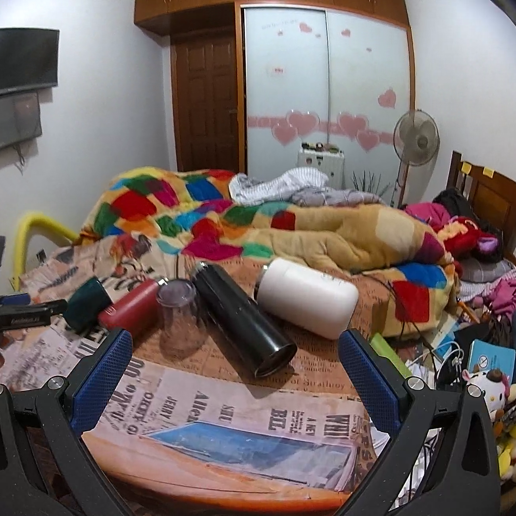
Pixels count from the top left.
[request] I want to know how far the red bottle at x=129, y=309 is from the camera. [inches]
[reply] approx. 12.7 in
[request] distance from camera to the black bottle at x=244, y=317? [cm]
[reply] approx. 29.8 cm
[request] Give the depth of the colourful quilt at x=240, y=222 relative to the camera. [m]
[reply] approx. 0.831 m
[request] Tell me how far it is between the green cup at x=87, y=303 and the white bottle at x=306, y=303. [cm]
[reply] approx. 33.3 cm
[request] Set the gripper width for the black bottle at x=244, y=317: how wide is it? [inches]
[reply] approx. 2.3 in
